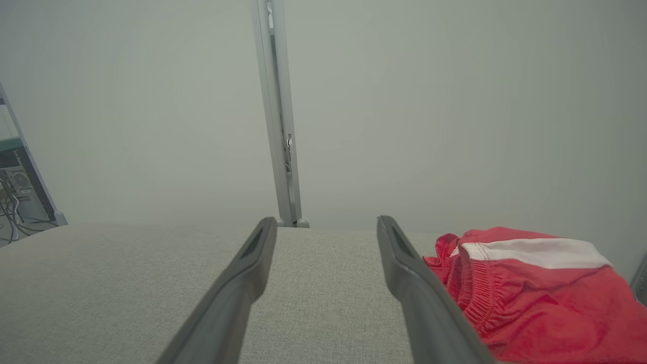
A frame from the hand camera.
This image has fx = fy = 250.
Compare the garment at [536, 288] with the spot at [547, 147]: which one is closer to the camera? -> garment at [536, 288]
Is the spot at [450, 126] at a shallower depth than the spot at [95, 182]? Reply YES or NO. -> YES
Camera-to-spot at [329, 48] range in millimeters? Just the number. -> 599
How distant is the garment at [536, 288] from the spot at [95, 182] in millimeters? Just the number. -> 1197
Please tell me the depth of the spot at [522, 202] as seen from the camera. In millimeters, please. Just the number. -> 627
